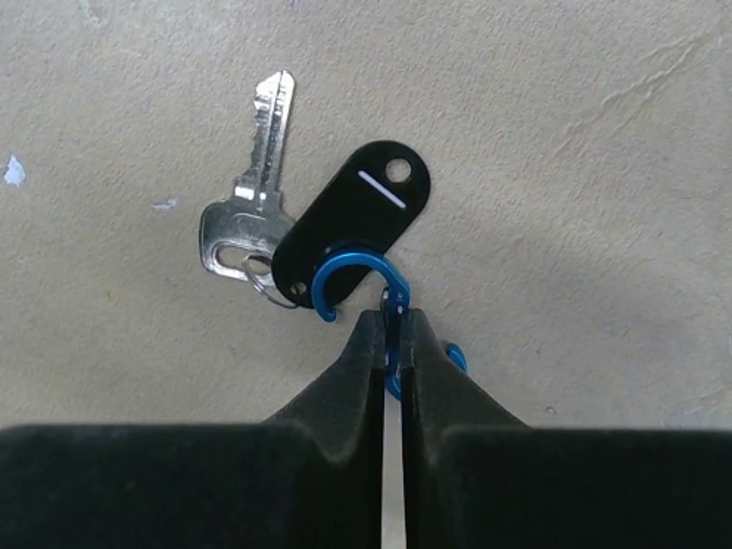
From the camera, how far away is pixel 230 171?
0.468 feet

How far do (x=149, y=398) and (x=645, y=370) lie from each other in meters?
0.139

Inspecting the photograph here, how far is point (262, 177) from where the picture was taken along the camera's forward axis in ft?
0.466

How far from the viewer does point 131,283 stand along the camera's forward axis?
0.154 m

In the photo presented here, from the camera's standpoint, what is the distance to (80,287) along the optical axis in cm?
15.5

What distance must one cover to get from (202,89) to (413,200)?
0.184 feet

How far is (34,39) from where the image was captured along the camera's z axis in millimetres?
134

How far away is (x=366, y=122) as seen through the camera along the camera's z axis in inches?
5.40

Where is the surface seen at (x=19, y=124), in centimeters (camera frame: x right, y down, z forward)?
(-8.3, -3.6, 14.1)

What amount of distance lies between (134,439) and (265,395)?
0.432ft

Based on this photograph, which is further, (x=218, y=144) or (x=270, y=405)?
(x=270, y=405)

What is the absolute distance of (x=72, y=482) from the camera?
34mm

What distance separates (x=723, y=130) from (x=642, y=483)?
0.133m

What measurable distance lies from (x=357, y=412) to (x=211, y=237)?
8.1 cm

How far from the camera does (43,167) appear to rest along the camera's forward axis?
14.4cm

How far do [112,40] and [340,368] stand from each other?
9.3 centimetres

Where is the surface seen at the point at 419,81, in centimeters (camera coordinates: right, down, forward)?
(1.2, -4.5, 13.3)

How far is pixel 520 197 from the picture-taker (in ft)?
0.465

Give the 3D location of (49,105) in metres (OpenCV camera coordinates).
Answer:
(-0.075, -0.040, 0.139)

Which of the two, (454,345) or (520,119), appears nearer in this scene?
(520,119)
